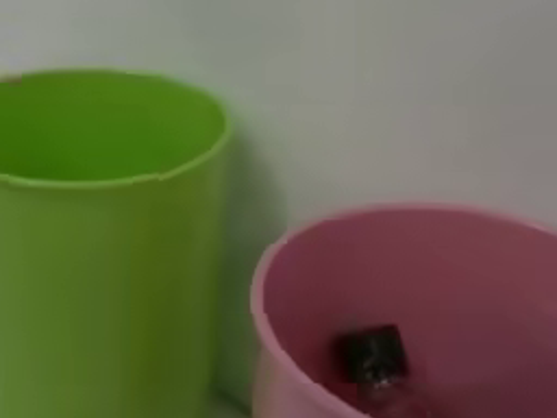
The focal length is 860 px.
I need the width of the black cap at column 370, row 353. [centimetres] 3.2
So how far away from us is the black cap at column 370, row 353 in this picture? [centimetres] 38.7
